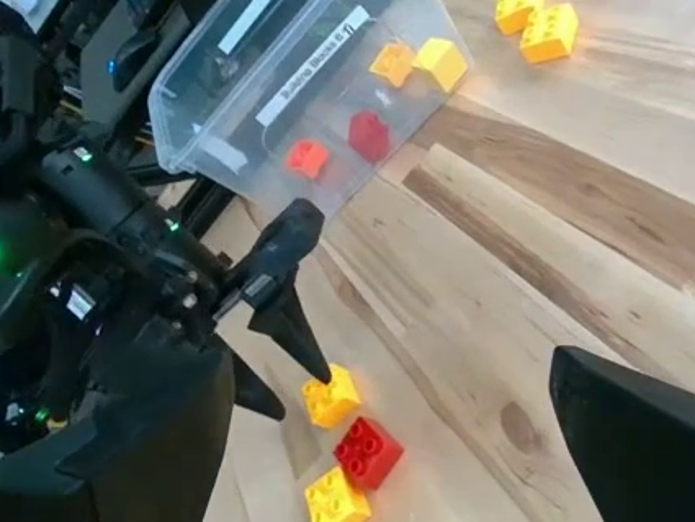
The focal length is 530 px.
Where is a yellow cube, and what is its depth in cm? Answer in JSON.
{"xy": [547, 41], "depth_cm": 38.1}
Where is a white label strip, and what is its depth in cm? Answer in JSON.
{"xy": [358, 17], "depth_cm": 37.4}
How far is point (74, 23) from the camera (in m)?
2.592
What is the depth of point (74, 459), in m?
0.062
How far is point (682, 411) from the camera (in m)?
0.075
